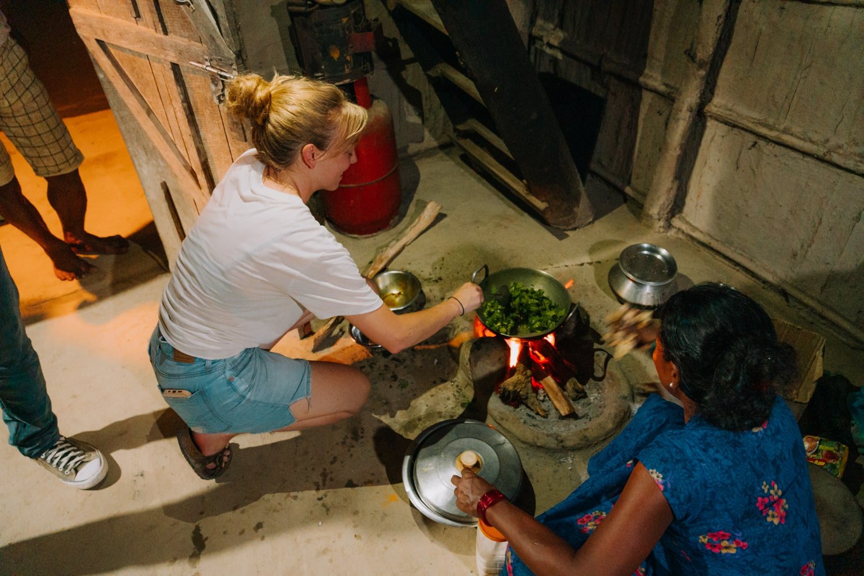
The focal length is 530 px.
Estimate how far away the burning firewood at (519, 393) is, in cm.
309.8
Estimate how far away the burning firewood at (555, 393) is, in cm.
302.3
